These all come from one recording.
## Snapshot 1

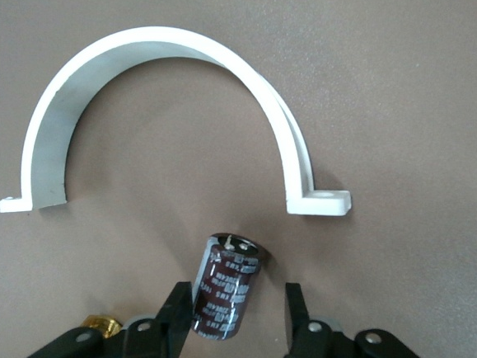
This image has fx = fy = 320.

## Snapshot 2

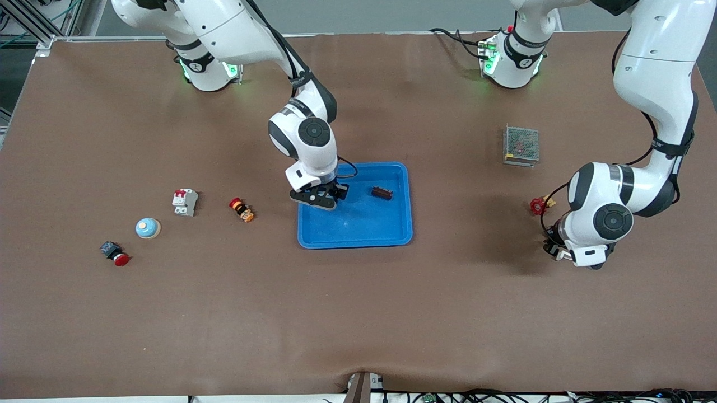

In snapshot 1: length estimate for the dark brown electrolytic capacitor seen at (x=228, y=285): 51 mm
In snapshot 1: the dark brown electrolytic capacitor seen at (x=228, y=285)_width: 27 mm
